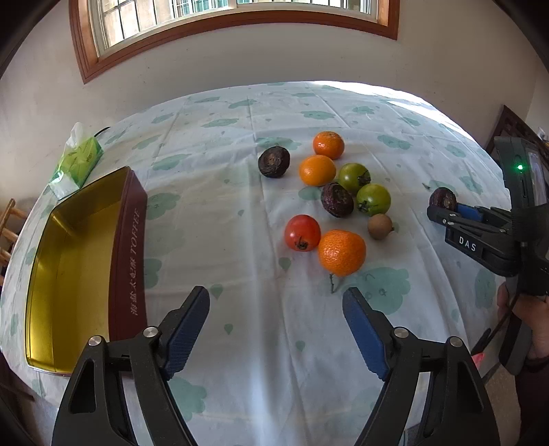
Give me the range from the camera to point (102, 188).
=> It's 20.9 centimetres away.
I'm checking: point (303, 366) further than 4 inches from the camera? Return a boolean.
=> true
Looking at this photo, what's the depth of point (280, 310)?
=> Depth: 15.5 centimetres.
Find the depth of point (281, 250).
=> The depth is 18.7 centimetres.
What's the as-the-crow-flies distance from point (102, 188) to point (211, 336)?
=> Roughly 23.9 centimetres.
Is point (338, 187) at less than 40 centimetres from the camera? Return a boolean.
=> true
